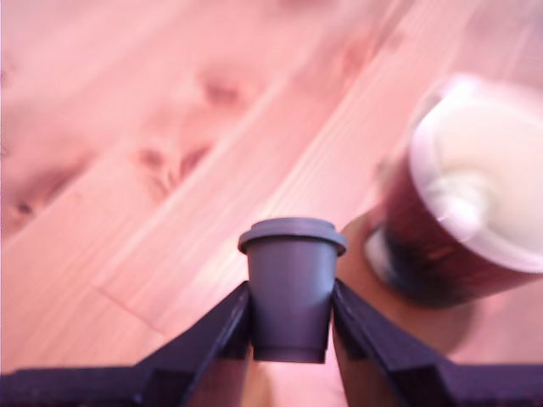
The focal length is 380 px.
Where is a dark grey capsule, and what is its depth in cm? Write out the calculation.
Location: (291, 289)
Endpoints: (287, 361), (293, 217)
Size in the image = √((293 − 287)² + (361 − 217)²) = 144 px
True size ≈ 4.0 cm
Depth = focal length × true size ÷ size in the image = 380 × 4.0 ÷ 144 = 10.6 cm
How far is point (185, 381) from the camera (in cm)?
6.7
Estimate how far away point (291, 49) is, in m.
0.287
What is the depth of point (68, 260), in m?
0.191
